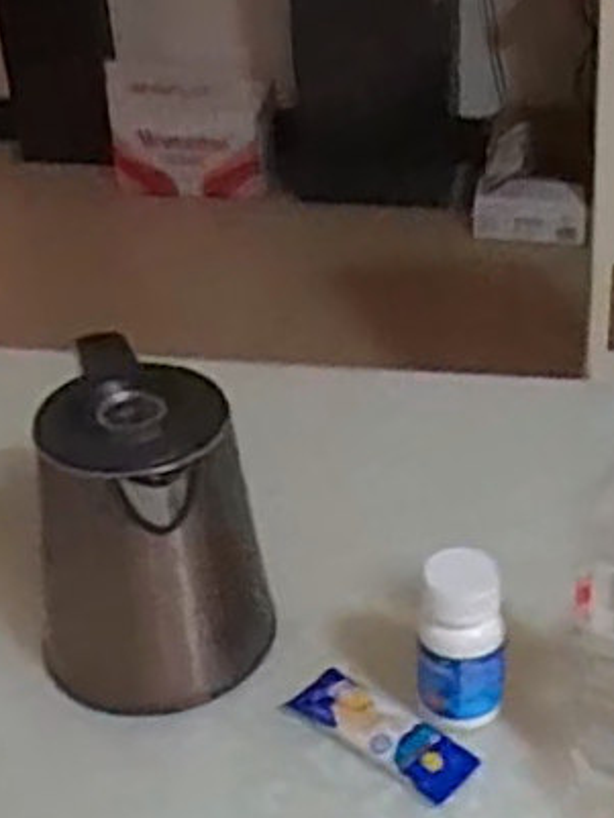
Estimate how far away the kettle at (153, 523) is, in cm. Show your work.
Opposite edges: (117, 332), (137, 715)
Actual size: about 23.6 cm
Size in the image = sqrt((137 - 117)^2 + (715 - 332)^2) = 384 px
Focal length: about 1260 px
Distance from the camera = focal length * actual size / size in the image = 1260 * 23.6 / 384 = 77.4 cm
